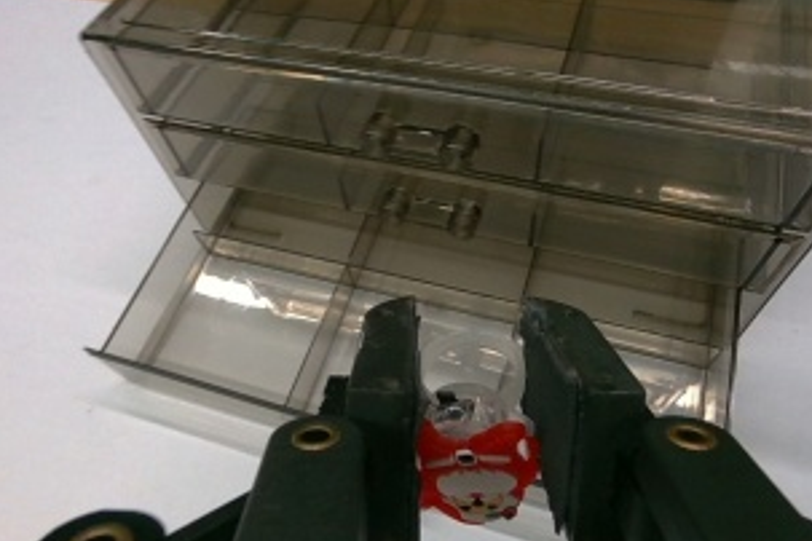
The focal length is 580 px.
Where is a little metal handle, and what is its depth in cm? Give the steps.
Location: (389, 140)
Opposite edges: (362, 132), (476, 149)
Size in the image = √((476 - 362)² + (149 - 132)²) = 115 px
Real size ≈ 3.5 cm
Distance = focal length · real size / size in the image = 580 · 3.5 / 115 = 17.7 cm
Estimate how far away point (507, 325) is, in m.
0.23
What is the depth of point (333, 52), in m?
0.17
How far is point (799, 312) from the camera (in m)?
0.23
